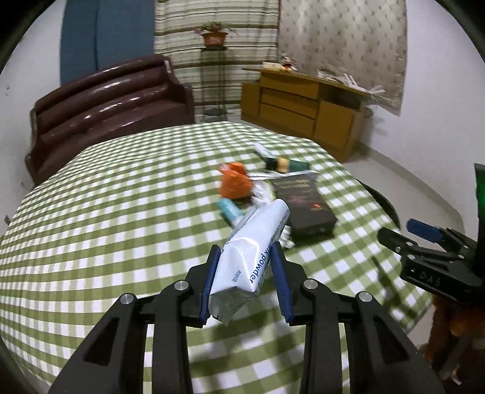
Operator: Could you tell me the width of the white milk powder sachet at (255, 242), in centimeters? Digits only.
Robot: 3
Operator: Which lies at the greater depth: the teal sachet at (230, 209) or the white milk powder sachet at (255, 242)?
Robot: teal sachet
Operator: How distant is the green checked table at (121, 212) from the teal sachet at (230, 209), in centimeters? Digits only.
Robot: 15
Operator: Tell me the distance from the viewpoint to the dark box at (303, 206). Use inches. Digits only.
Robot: 7
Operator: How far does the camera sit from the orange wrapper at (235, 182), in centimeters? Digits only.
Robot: 20
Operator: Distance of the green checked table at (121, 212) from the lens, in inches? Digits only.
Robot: 8
